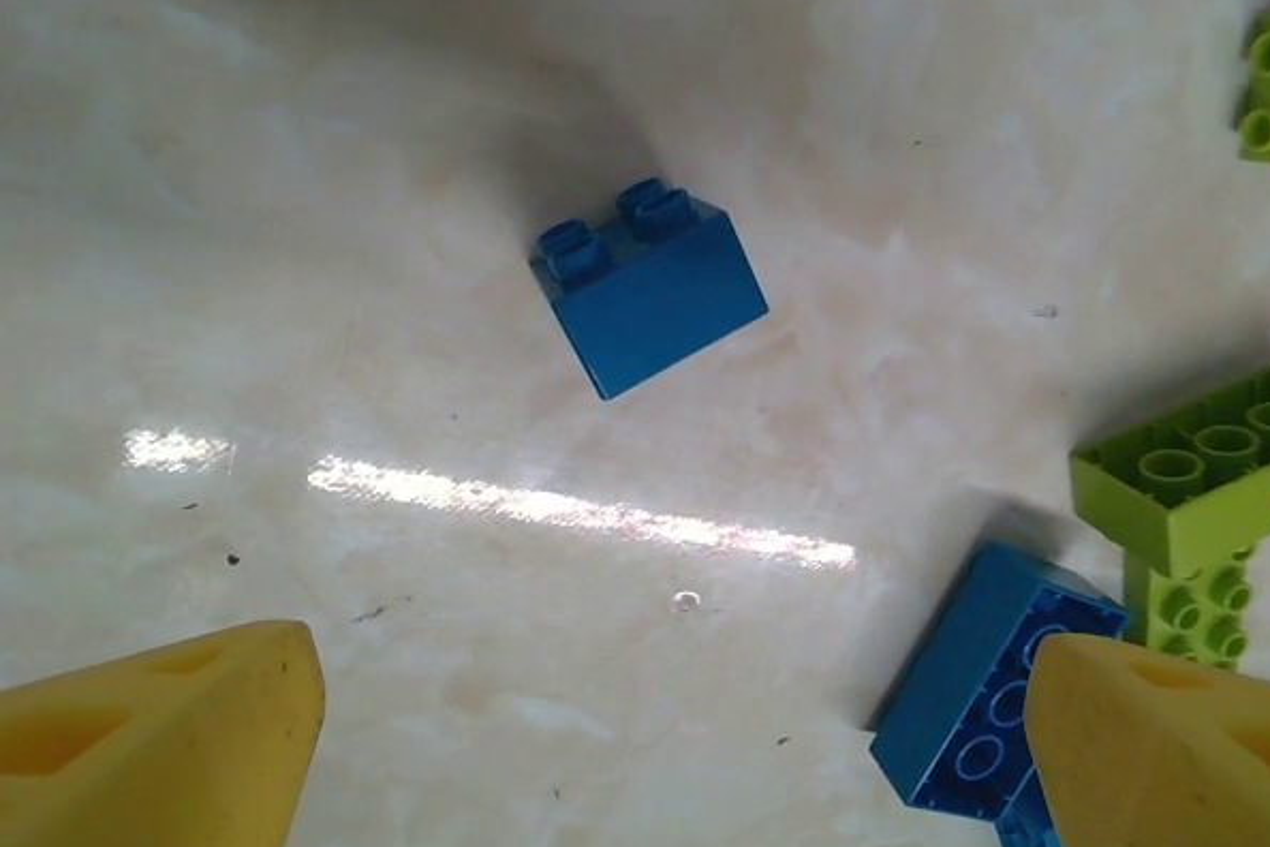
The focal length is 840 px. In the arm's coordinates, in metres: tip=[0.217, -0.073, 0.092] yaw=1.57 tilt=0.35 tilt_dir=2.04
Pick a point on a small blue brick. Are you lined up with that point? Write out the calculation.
Small blue brick: at (1029, 837)
Spot straight below the gripper: (552, 418)
Error right in the picture ~ 0.119 m
Error up in the picture ~ -0.125 m
Picture right, in the arm's axes = (cos(yaw), sin(yaw)) = (cos(1.57), sin(1.57)) = (0.001, 1.000)
Picture up, in the arm's axes = (-sin(yaw), cos(yaw)) = (-1.000, 0.001)
Move = error right * picture right + error up * picture up = 0.119 * (0.001, 1.000) + (-0.125) * (-1.000, 0.001) = (0.125, 0.119) m
Goal = tip + move = (0.217, -0.073) + (0.125, 0.119) = (0.342, 0.046) m
Length of the move = sqrt(0.125**2 + 0.119**2) = 0.173 m
Lined up (within 0.02 m)? 0.173 >= 0.02, so no
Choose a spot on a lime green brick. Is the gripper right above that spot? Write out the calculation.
Lime green brick: at (1256, 456)
Spot straight below the gripper: (552, 418)
Error right in the picture ~ 0.160 m
Error up in the picture ~ -0.017 m
Picture right, in the arm's axes = (cos(yaw), sin(yaw)) = (cos(1.57), sin(1.57)) = (0.001, 1.000)
Picture up, in the arm's axes = (-sin(yaw), cos(yaw)) = (-1.000, 0.001)
Move = error right * picture right + error up * picture up = 0.160 * (0.001, 1.000) + (-0.017) * (-1.000, 0.001) = (0.017, 0.160) m
Goal = tip + move = (0.217, -0.073) + (0.017, 0.160) = (0.234, 0.087) m
Length of the move = sqrt(0.017**2 + 0.160**2) = 0.161 m
Lined up (within 0.02 m)? 0.161 >= 0.02, so no
